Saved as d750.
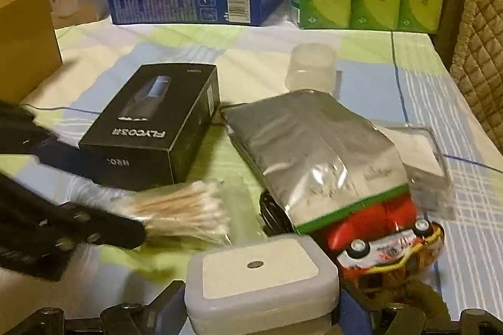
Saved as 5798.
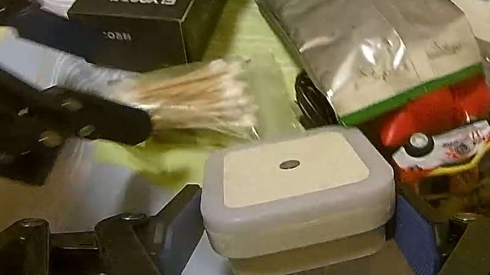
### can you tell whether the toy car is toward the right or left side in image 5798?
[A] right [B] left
[A] right

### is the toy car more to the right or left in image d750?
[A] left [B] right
[B] right

